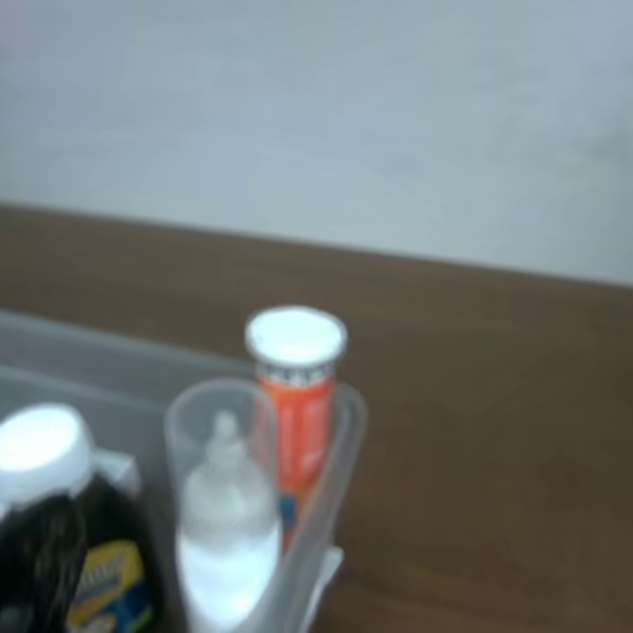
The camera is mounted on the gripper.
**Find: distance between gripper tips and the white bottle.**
8.5 cm

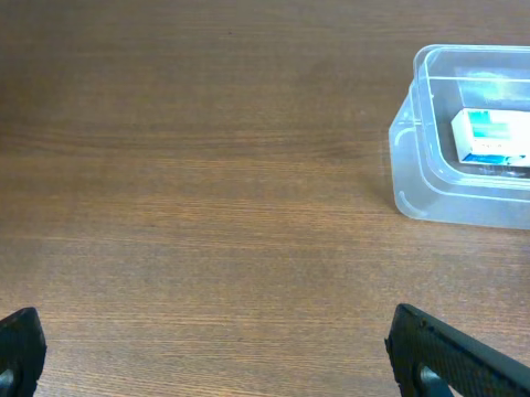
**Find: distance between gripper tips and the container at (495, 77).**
37.9 cm

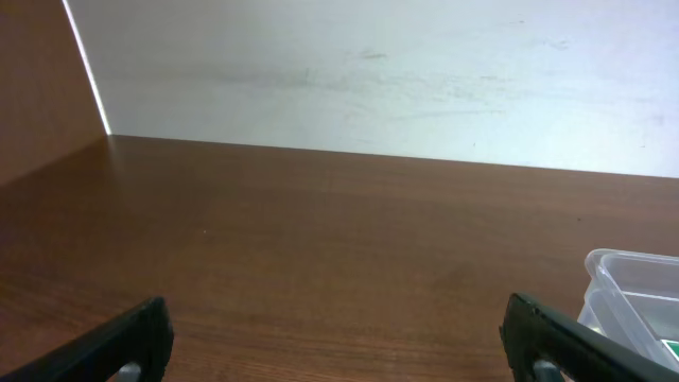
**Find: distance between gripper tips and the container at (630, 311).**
19.6 cm

